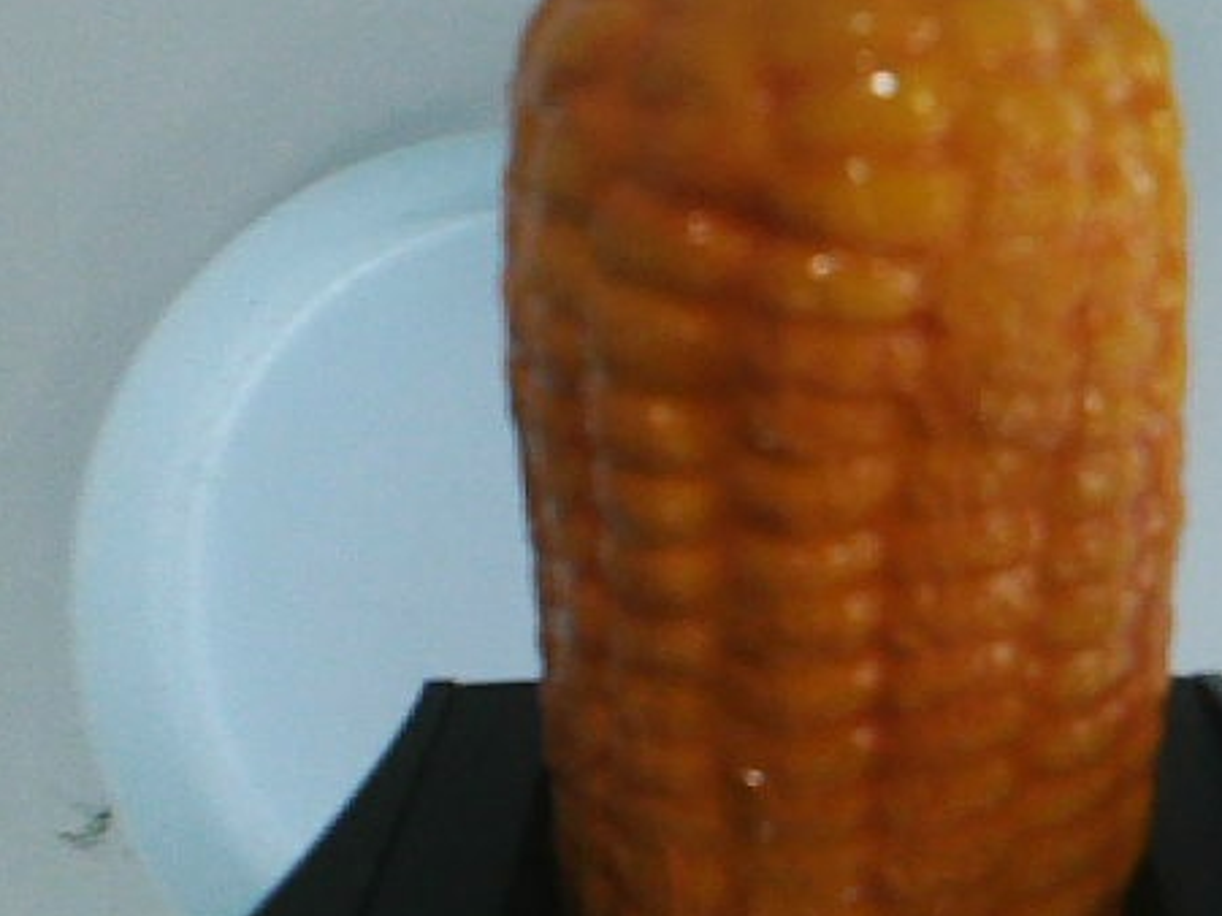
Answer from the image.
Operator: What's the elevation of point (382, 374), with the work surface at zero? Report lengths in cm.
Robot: About 0.0 cm
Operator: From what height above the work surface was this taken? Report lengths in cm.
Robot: About 25.9 cm
